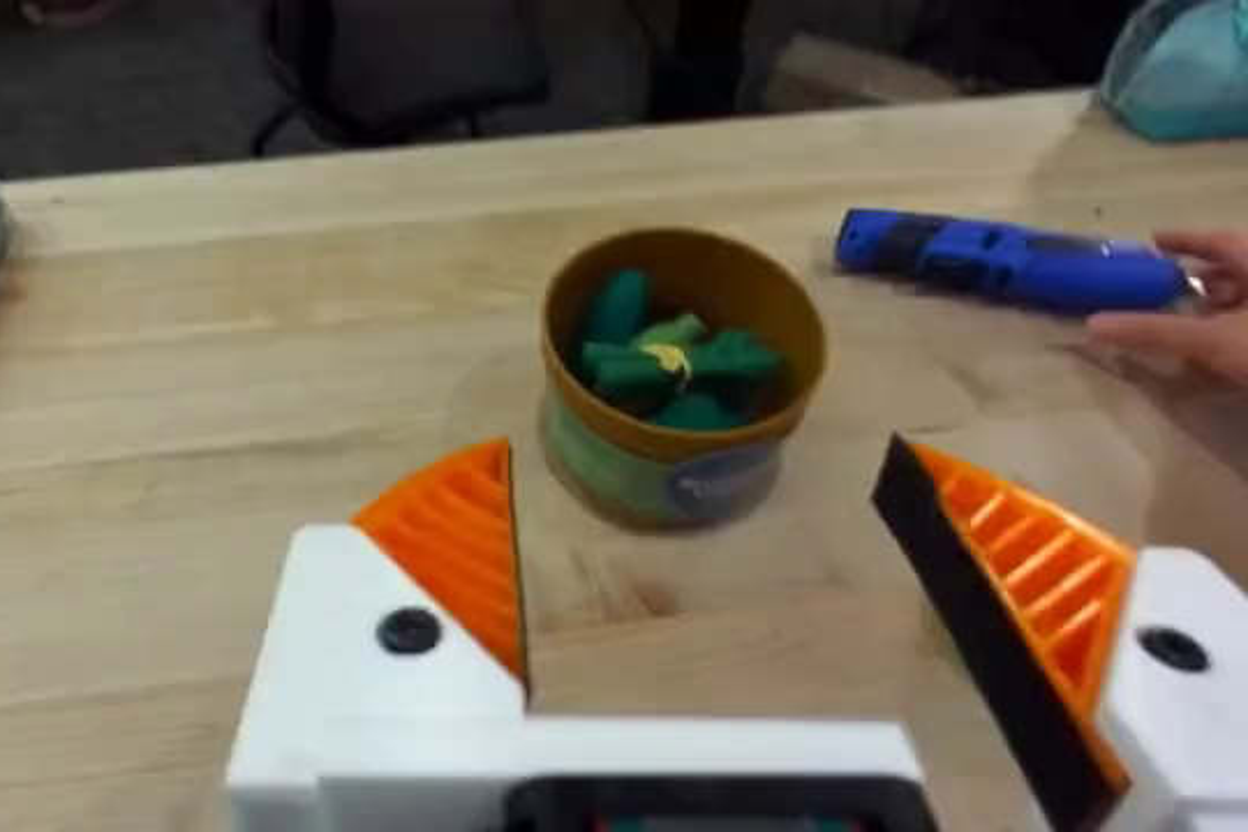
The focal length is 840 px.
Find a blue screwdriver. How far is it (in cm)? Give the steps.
Pixel: (1075, 276)
Edges: (1009, 302), (1021, 226)
Size in pixels = √((1021 − 1009)² + (302 − 226)²) = 77 px
Real size ≈ 5.1 cm
Distance = focal length × real size ÷ size in pixels = 840 × 5.1 ÷ 77 = 55.6 cm
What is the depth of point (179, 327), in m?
0.51
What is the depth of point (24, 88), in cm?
200.4
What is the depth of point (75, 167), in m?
1.95
